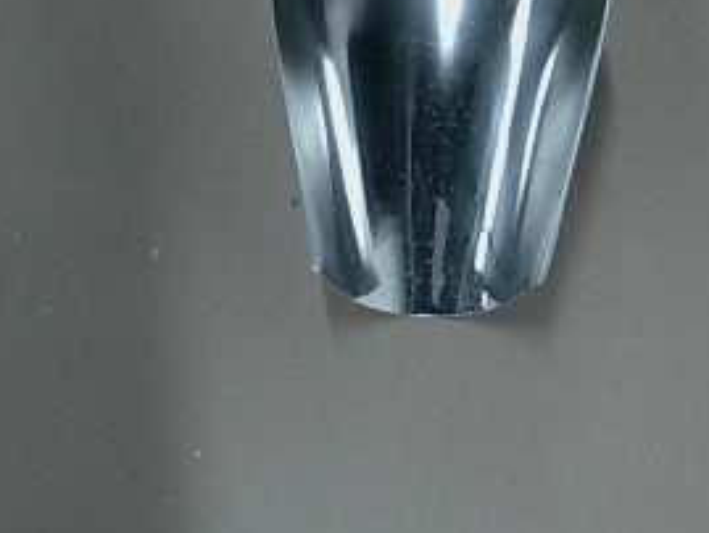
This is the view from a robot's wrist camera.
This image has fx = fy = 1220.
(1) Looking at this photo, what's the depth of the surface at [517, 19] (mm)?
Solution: 342 millimeters
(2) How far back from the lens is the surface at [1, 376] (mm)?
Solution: 382 millimeters
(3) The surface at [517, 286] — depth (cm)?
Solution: 35.6 centimeters
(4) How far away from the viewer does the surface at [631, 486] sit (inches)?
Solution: 14.7 inches
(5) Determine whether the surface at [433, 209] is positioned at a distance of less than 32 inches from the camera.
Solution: yes
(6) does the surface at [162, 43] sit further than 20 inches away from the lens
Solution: no
